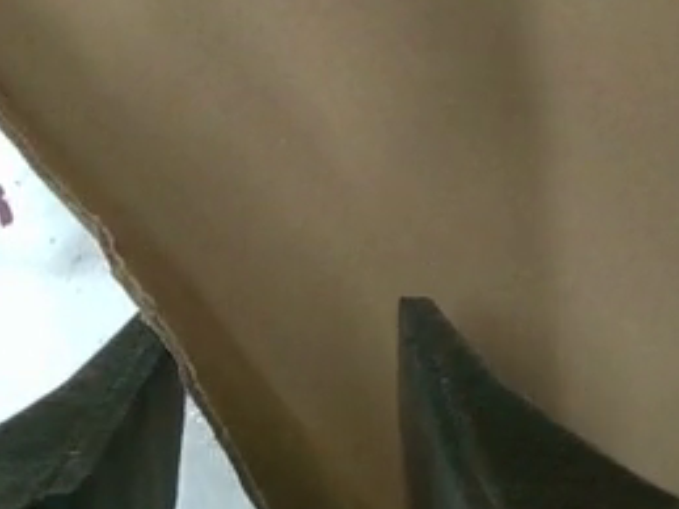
1. How far into the scene is the surface at (656, 1), counting from the camera in centimetres? Digits only.
15.2
2. From where this photo was taken, how far away is the surface at (444, 200) in centimetres? Digits only.
16.3
3. Range to the surface at (224, 415) in centimetres? Digits only.
17.6
4. Depth to the surface at (213, 14), please. (in centimetres) Digits only.
16.7
5. I need to know: is the surface at (423, 43) over 9 cm from the camera? True or false?
true
